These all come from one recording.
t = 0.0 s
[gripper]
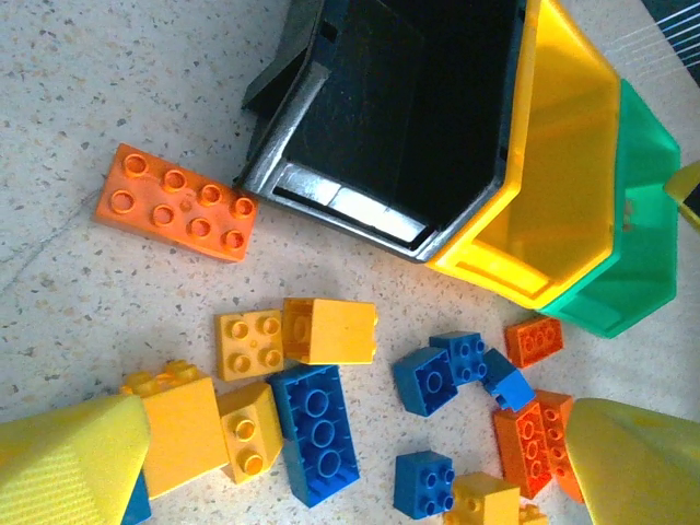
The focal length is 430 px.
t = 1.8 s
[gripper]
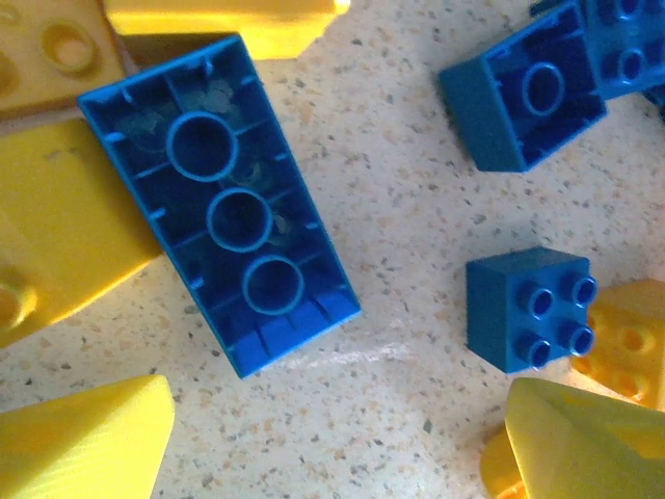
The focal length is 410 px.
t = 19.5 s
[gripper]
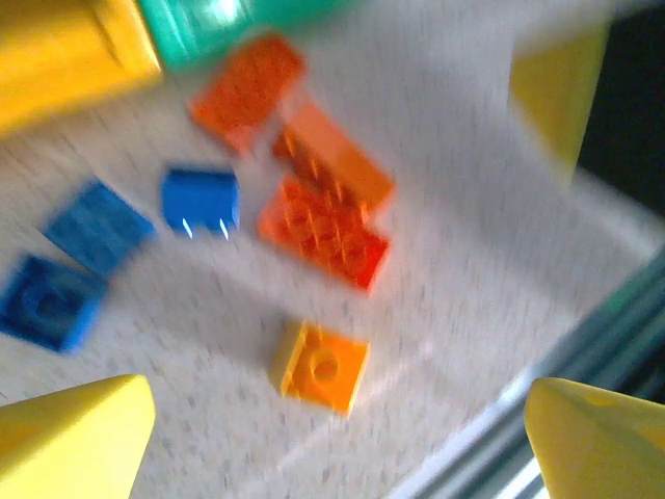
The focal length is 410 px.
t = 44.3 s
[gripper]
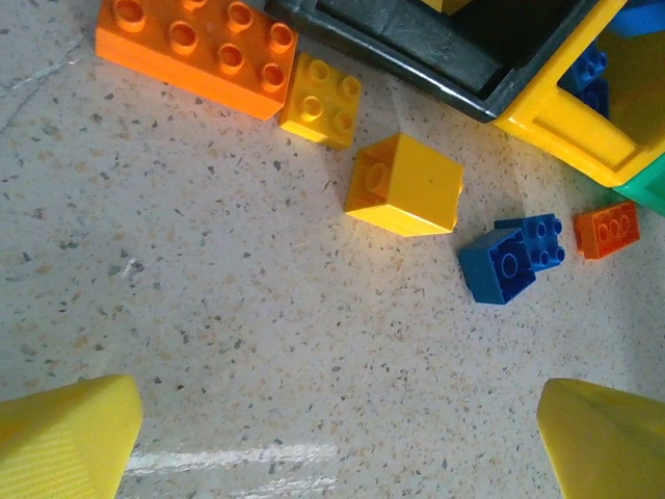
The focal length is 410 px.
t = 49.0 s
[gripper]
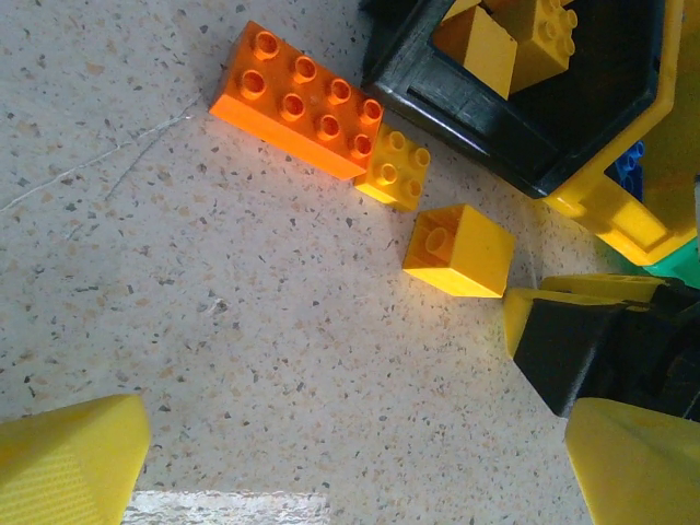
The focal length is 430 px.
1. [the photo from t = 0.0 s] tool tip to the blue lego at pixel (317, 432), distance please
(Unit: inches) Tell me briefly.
Something like 5.4 inches.
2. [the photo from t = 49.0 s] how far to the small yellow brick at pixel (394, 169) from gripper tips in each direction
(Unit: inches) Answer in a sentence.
That's 0.6 inches right, 0.9 inches up and 4.8 inches forward.
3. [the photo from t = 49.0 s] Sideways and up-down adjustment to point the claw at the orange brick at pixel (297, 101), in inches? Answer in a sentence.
Move 0.9 inches left and 2.1 inches up to align with the orange brick at pixel (297, 101).
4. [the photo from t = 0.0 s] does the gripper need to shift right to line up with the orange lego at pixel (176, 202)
No
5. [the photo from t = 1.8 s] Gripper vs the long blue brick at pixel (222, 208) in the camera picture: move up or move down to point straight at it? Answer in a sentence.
Head up to aim at the long blue brick at pixel (222, 208).
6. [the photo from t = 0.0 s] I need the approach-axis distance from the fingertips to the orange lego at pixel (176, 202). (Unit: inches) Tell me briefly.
4.1 inches.
